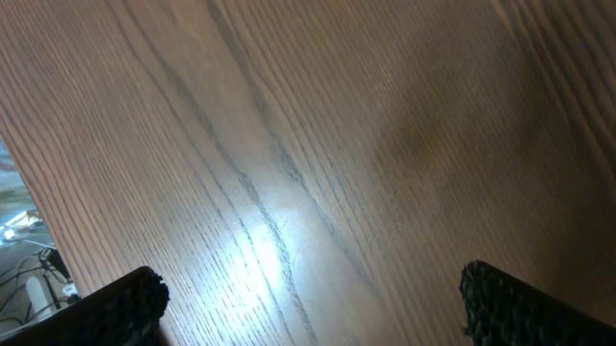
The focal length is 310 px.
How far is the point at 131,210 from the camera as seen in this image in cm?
29.3

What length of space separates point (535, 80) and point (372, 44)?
121mm

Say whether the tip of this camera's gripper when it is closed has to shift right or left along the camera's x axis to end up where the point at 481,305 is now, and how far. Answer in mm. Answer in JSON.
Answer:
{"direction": "right", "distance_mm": 47}

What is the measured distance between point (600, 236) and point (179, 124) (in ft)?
1.122

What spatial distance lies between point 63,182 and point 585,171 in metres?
0.450

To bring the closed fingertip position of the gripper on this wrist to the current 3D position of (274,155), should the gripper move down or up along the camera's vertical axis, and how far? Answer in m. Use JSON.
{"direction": "up", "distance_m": 0.049}

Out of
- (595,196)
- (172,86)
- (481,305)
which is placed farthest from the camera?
(172,86)

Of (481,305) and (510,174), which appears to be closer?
(481,305)

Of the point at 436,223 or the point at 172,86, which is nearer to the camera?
the point at 436,223

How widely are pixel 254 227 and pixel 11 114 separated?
0.281 metres

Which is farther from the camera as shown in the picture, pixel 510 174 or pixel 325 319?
pixel 325 319

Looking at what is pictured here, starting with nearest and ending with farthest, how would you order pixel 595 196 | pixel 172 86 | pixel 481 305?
pixel 481 305
pixel 595 196
pixel 172 86

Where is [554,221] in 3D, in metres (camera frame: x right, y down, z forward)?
(0.179, 0.035, 0.226)

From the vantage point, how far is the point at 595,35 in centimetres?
21.7

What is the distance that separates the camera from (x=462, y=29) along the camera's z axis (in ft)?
0.764

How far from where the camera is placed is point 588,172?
0.725 feet

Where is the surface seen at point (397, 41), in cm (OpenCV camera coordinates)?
(6.8, -10.3, 24.2)

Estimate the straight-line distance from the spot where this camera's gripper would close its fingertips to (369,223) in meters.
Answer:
0.164

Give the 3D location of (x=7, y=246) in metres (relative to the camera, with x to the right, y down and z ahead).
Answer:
(-0.928, 0.224, 0.949)

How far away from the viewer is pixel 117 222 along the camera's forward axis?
0.972 feet

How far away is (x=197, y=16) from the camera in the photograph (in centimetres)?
27.3

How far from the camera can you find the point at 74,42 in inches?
11.73

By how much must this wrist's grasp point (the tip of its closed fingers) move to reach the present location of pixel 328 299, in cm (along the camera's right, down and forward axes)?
(1.6, 7.2, 16.6)

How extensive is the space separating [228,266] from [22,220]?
995 mm

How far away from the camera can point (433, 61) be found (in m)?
0.238

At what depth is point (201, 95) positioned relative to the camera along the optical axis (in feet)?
0.903

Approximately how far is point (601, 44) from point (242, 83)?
0.875ft
